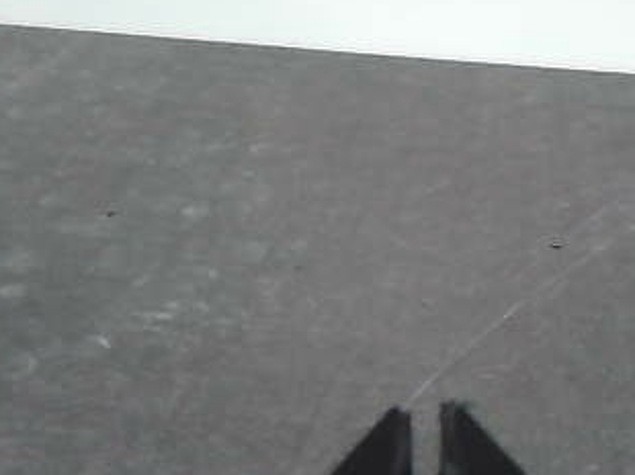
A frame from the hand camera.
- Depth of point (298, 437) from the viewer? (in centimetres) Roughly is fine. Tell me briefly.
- The depth is 34 centimeters.
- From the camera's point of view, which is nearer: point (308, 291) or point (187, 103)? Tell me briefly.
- Point (308, 291) is nearer.
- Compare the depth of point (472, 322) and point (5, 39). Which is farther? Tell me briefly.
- The farther one is point (5, 39).
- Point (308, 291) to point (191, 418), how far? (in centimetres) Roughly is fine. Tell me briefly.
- It comes to 10 centimeters.
